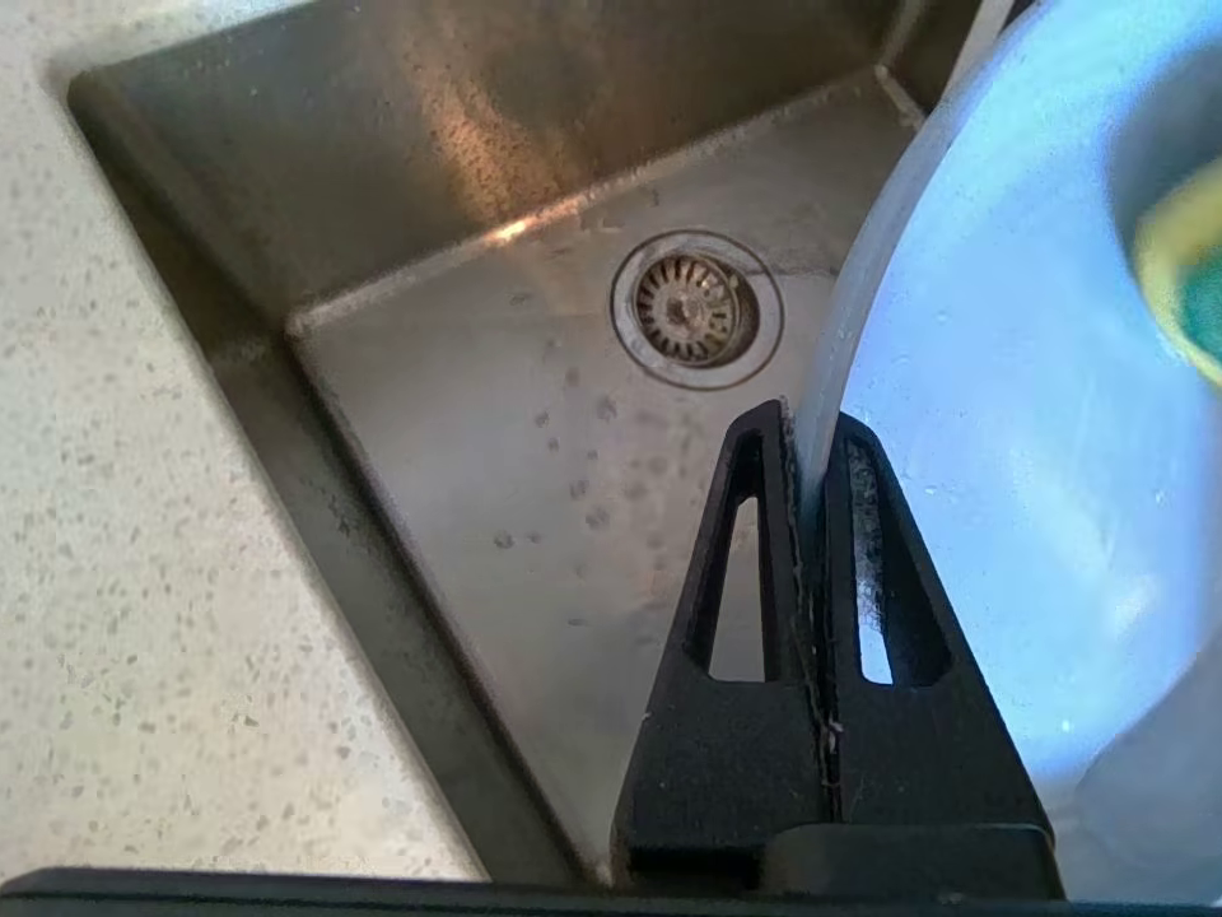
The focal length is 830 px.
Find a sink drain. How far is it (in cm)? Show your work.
Location: (693, 291)
Opposite edges: (612, 310), (780, 310)
Apparent size = 780 - 612 = 168 px
True size ≈ 11.2 cm
Depth = focal length × true size / apparent size = 830 × 11.2 / 168 = 55.3 cm
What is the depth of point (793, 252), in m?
0.571
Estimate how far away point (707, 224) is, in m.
0.560
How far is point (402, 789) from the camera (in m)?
0.241
